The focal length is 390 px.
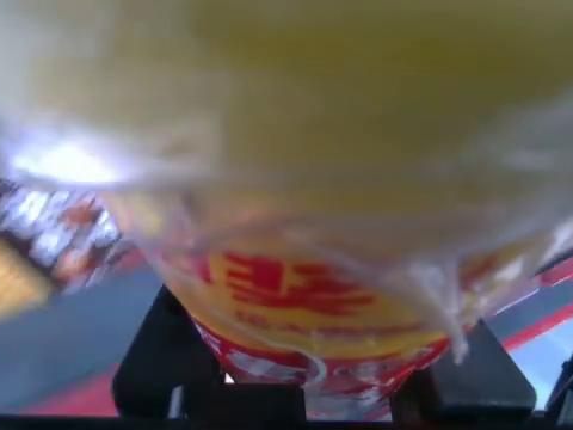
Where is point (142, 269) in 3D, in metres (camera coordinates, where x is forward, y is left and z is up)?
(0.295, 0.111, -0.042)

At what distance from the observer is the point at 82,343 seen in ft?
0.846

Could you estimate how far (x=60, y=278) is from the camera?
0.265 metres

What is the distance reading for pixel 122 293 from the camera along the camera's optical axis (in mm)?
281

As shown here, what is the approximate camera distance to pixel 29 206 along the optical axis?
20.8cm

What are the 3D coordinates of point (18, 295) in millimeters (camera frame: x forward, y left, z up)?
(261, 188, -56)

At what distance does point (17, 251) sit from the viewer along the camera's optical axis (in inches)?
9.05

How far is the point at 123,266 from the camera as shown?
28.5 centimetres

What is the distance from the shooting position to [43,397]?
0.236m

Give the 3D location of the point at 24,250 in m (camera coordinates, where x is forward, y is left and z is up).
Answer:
(0.231, 0.162, -0.022)

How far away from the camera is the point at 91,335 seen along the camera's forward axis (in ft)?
0.858

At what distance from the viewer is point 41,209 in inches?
8.41
